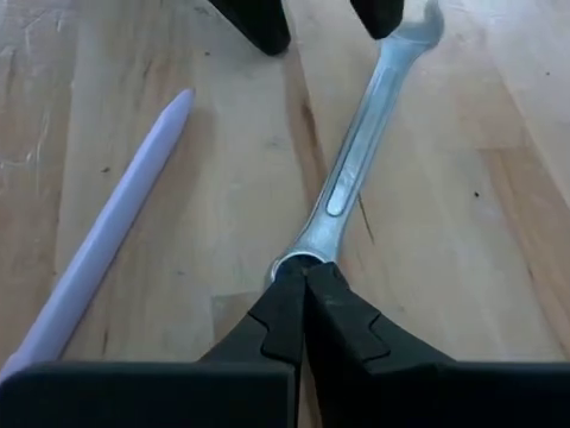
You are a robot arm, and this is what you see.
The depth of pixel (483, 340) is 9.5 cm.
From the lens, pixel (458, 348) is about 9.4 cm away.
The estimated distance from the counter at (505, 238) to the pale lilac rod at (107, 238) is 10.4 cm.
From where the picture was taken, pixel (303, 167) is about 10.7 cm away.
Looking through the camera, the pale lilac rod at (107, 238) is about 8.8 cm away.
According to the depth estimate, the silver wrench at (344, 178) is 10.7 cm from the camera.
